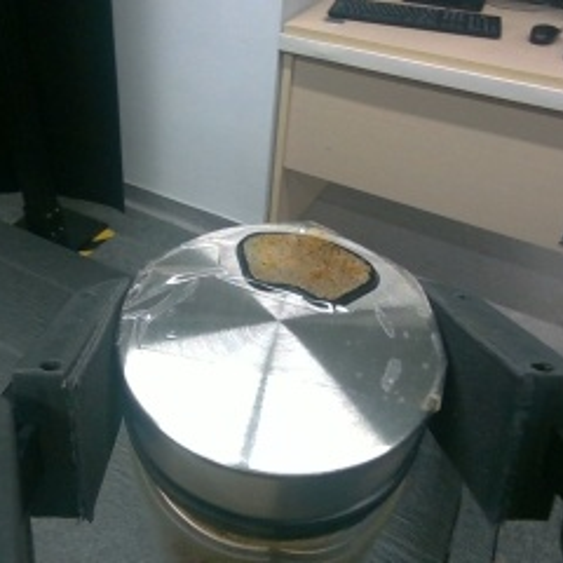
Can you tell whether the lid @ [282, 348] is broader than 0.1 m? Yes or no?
No.
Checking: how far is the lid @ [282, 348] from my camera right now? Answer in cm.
8.8 cm.
